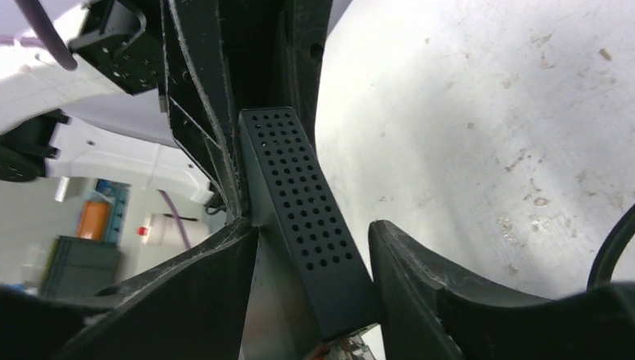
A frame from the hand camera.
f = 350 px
### Of the spot at (302, 340) and the spot at (436, 159), which one is farther from the camera?
The spot at (436, 159)

### Depth comparison between the spot at (360, 187) and the spot at (235, 160): which is farther?
The spot at (360, 187)

### How far does the camera sit from the spot at (273, 81)? Roughly is fine.
Approximately 8 inches

### I'd like to know which is nearer the camera: the spot at (463, 25) or the spot at (77, 217).
The spot at (463, 25)

### Distance between the spot at (436, 159) and the spot at (77, 217) please
Roughly is fine.
Approximately 109 inches

### How far apart are the spot at (235, 160) and the spot at (463, 25) in real space, point to point? Roughly is fine.
Approximately 13 inches

